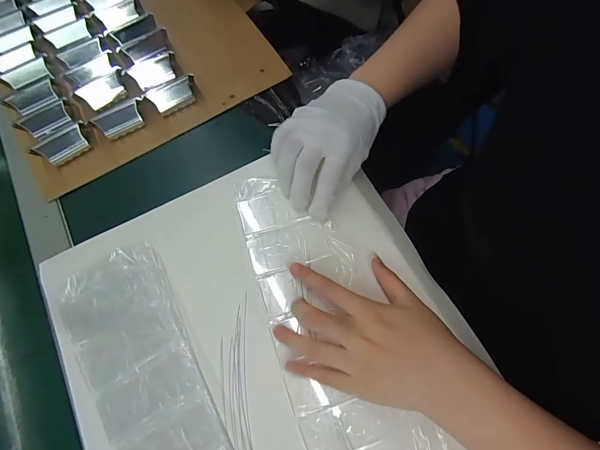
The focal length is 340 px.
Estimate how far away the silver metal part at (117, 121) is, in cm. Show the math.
Edge pixels: (90, 122), (138, 100)
True size ≈ 6.1 cm
Size in pixels = √((138 - 90)² + (122 - 100)²) = 53 px
Depth = focal length × true size / size in pixels = 340 × 6.1 / 53 = 39.1 cm
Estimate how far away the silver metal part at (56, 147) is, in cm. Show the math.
Edge pixels: (29, 151), (79, 125)
True size ≈ 6.4 cm
Size in pixels = √((79 - 29)² + (151 - 125)²) = 56 px
Depth = focal length × true size / size in pixels = 340 × 6.4 / 56 = 38.9 cm
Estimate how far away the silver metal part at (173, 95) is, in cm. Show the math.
Edge pixels: (145, 97), (193, 77)
True size ≈ 6.3 cm
Size in pixels = √((193 - 145)² + (97 - 77)²) = 52 px
Depth = focal length × true size / size in pixels = 340 × 6.3 / 52 = 41.2 cm
